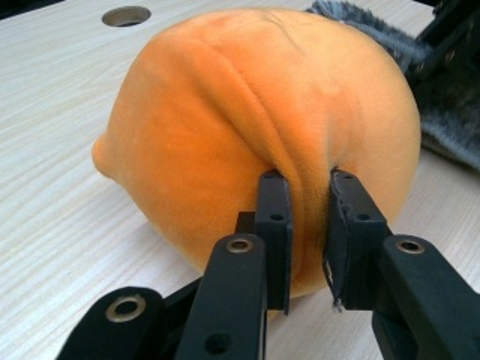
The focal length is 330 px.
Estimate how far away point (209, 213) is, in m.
0.106
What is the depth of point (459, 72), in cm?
15.7
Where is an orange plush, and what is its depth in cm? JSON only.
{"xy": [263, 90], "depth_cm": 9.2}
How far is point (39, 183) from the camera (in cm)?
19.7
